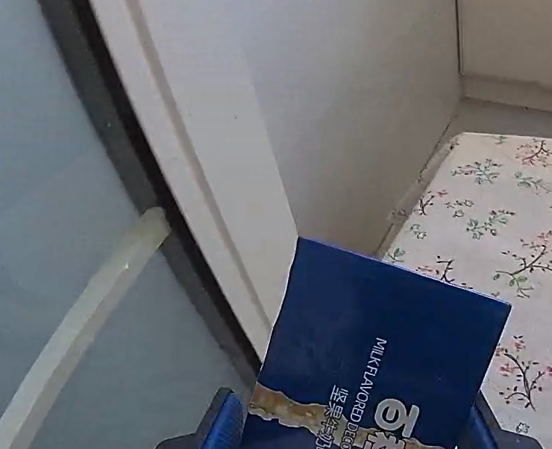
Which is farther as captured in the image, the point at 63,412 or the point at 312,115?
the point at 312,115

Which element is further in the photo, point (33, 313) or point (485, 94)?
point (485, 94)

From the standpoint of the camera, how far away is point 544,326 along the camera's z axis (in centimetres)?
30.2

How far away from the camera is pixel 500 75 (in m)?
0.948

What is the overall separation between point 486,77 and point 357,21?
0.584m

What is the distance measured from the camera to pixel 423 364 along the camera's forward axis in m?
0.099

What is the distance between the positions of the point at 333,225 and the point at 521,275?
30.0 centimetres

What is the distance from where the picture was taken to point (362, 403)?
0.102 metres

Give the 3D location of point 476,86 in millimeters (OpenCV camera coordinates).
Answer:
(477, -354, 1025)

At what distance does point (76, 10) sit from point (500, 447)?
191mm

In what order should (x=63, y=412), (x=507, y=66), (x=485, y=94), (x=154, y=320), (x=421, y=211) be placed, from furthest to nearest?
(x=485, y=94)
(x=507, y=66)
(x=421, y=211)
(x=154, y=320)
(x=63, y=412)

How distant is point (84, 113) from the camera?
17.6cm

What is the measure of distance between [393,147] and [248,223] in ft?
1.756

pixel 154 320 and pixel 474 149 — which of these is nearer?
pixel 154 320

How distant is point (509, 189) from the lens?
0.419m

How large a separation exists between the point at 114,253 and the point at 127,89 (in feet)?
0.240

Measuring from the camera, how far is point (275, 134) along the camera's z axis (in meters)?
0.466

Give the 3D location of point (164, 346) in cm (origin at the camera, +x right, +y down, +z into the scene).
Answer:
(-5.9, 6.1, 22.7)

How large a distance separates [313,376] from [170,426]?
0.167m

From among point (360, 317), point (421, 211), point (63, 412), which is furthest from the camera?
point (421, 211)

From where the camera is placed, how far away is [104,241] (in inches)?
7.67

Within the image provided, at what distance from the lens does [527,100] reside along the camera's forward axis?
0.967 metres

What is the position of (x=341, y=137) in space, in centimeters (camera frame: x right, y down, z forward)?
(8.2, -11.2, 58.4)
